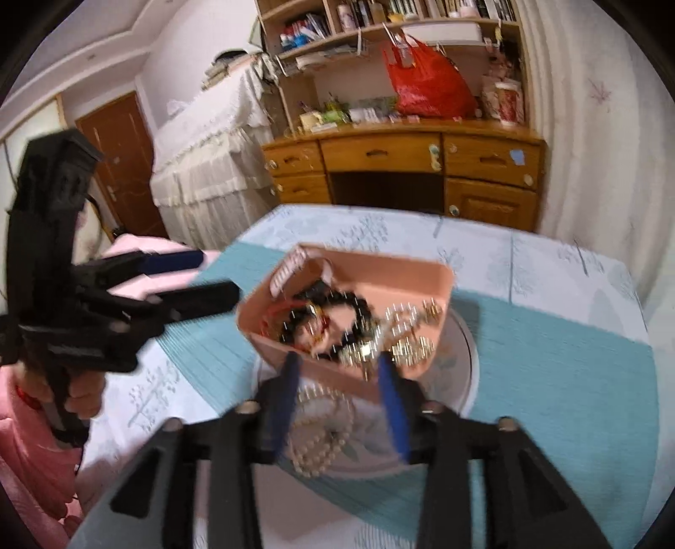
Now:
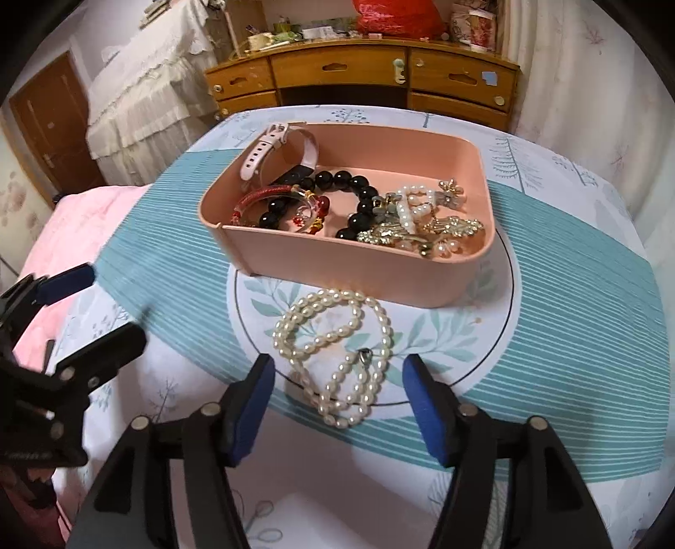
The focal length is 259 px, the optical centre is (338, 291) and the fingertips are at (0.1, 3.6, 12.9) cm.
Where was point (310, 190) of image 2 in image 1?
[321, 307]
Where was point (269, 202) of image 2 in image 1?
[290, 312]
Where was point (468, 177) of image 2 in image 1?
[446, 298]
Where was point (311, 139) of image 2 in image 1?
[327, 261]
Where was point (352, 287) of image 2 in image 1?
[334, 387]
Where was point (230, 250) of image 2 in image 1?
[256, 349]
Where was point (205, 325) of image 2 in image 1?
[235, 395]
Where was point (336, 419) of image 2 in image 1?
[303, 470]
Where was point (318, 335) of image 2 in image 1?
[306, 416]
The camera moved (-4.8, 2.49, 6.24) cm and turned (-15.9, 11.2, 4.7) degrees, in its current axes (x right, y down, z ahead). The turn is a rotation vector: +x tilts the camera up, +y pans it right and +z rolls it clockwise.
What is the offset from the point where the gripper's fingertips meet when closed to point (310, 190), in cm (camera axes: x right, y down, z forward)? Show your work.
In image 1: (321, 307)
Lens distortion: too large to triangulate
Estimated depth ≈ 19.5 cm
Right of the camera ≈ -2.2 cm
Down from the camera ≈ -8.0 cm
Offset = (right, down, depth) − fingertips = (-2.2, -8.0, 19.5) − (0.1, 3.6, 12.9) = (-2.3, -11.6, 6.6) cm
Is that point where the fingertips would close? no
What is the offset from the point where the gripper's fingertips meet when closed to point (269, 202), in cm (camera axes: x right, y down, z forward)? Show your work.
In image 1: (290, 312)
Lens distortion: too large to triangulate
Estimated depth ≈ 18.5 cm
Right of the camera ≈ -5.3 cm
Down from the camera ≈ -6.7 cm
Offset = (right, down, depth) − fingertips = (-5.3, -6.7, 18.5) − (0.1, 3.6, 12.9) = (-5.4, -10.3, 5.6) cm
Is that point where the fingertips would close? no
